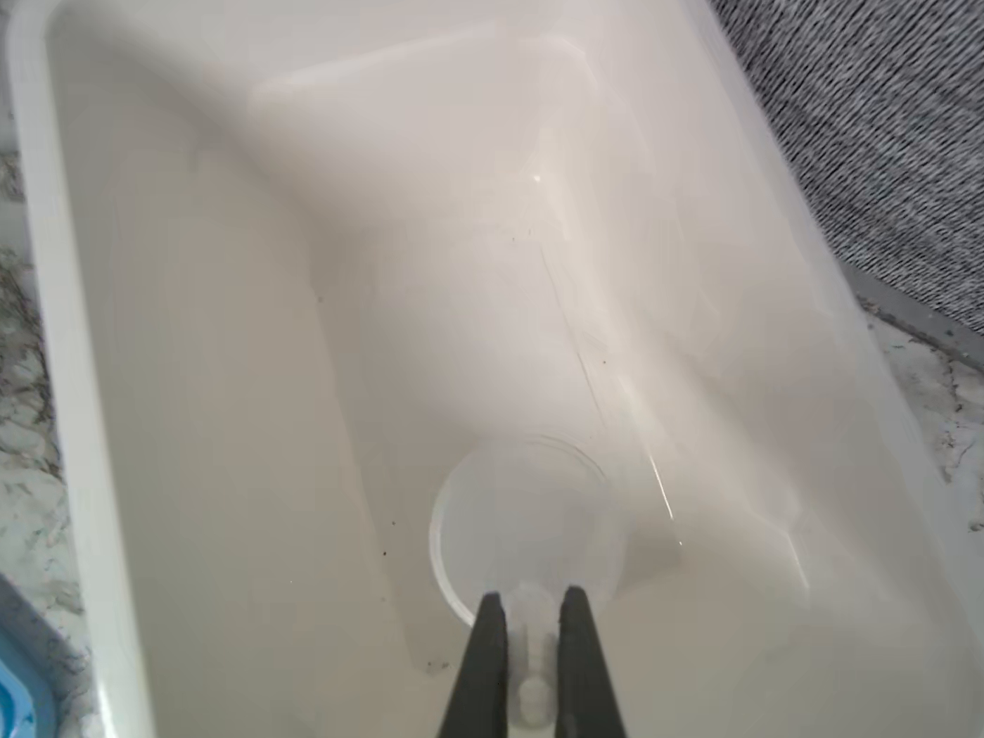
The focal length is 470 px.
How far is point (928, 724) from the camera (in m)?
0.13
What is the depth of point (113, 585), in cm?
12.3
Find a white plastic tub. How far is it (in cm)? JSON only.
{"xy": [420, 213], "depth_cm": 31.7}
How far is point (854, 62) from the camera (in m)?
0.26
